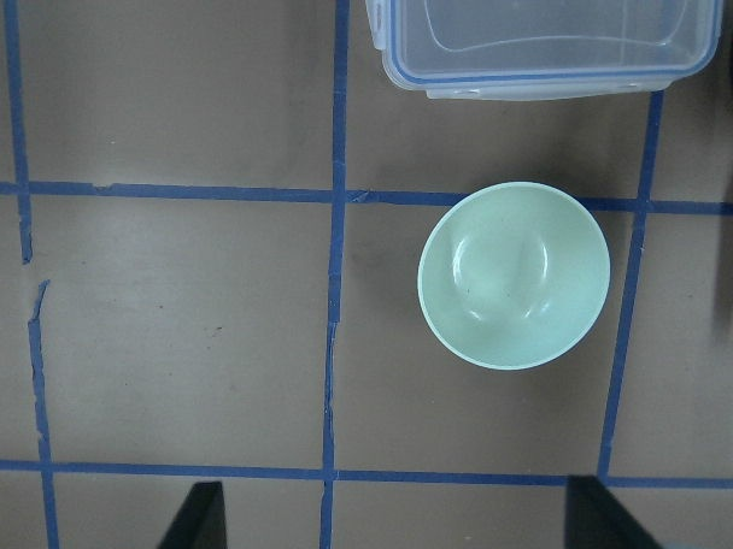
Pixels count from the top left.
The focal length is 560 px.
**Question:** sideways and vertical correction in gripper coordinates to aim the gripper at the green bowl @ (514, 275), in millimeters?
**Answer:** 118 millimetres right, 37 millimetres up

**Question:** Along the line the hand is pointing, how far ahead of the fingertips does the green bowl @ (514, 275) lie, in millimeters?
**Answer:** 293 millimetres

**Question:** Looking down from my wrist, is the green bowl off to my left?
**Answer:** no

